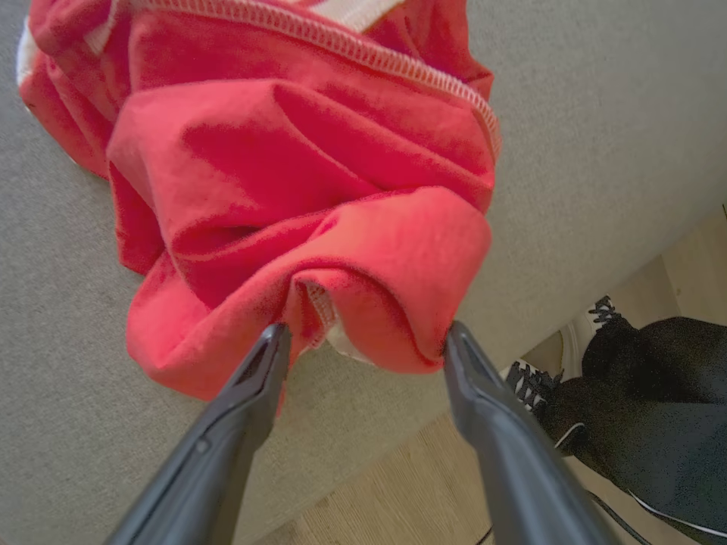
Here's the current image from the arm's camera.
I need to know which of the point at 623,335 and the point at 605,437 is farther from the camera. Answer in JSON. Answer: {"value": "point at 623,335"}
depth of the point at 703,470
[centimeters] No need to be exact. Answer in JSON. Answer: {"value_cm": 41}
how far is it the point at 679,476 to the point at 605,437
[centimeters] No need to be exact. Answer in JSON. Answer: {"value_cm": 11}
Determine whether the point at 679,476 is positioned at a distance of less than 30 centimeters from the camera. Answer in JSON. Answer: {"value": false}
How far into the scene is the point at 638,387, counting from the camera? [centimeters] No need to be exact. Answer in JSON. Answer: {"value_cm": 59}
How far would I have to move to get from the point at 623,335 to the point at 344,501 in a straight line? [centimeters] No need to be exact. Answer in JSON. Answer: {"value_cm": 57}
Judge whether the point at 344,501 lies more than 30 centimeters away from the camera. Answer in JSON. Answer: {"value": true}
